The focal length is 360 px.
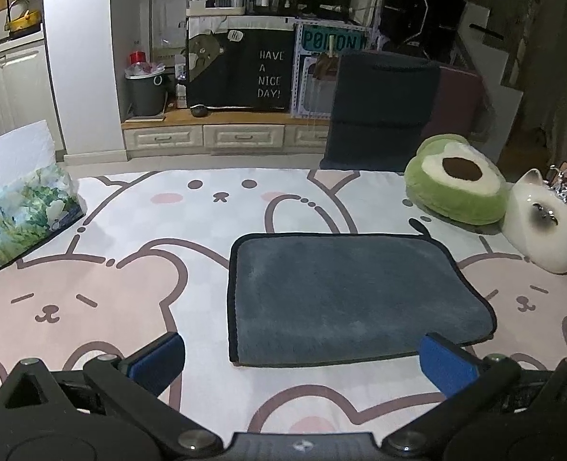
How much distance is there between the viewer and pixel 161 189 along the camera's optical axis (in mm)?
556

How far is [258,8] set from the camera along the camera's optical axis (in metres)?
1.73

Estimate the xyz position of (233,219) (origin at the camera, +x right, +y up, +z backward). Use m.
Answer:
(-0.071, 0.016, -0.507)

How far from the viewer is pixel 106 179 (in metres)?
0.57

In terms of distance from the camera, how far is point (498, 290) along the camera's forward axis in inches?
16.83

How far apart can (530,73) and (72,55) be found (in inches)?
125.78

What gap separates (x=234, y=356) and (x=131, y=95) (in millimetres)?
2070

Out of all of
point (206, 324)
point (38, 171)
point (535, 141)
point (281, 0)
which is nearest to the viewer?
point (206, 324)

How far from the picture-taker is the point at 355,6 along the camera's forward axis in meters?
1.92

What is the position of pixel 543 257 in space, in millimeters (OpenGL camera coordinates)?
(412, -37, -458)

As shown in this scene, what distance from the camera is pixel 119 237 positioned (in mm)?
464

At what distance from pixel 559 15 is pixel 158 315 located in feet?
10.94

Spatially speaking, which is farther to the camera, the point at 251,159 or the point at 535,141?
the point at 535,141

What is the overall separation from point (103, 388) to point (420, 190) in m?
0.53

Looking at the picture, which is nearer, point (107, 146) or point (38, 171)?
point (38, 171)

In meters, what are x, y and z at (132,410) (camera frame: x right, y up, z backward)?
(-0.034, -0.039, -0.068)

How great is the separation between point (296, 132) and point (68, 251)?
5.989 ft

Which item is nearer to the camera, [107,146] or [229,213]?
[229,213]

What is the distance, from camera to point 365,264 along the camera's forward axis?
43.8 cm

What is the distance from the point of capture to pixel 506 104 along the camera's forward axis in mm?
2026

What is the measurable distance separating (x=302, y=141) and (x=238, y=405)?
1.99 m

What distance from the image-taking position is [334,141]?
49.73 inches

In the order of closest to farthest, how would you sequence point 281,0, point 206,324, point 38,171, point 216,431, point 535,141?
1. point 216,431
2. point 206,324
3. point 38,171
4. point 281,0
5. point 535,141
